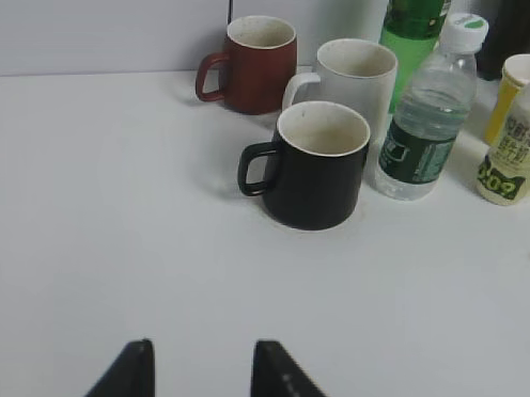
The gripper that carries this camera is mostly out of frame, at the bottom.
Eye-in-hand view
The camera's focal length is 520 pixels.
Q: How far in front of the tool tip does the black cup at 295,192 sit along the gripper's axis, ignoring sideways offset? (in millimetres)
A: 345 millimetres.
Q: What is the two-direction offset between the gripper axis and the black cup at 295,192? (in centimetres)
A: Right 8.7 centimetres, down 5.2 centimetres.
